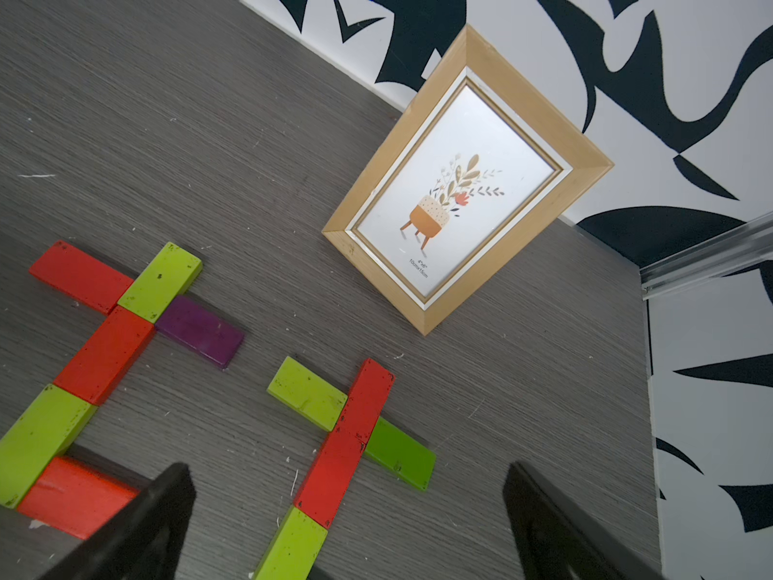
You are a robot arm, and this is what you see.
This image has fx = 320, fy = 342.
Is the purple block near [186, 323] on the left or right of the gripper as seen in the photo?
left
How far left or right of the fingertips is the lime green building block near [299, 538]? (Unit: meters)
left by 0.038
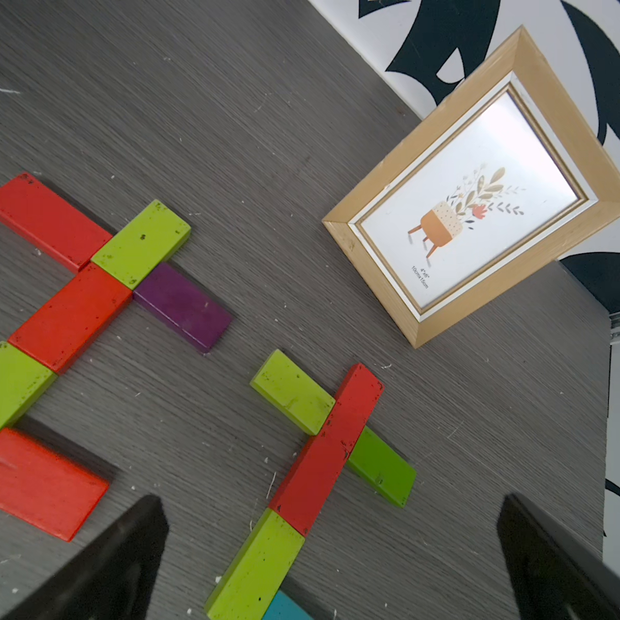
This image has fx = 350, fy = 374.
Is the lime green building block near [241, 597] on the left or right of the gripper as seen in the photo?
left
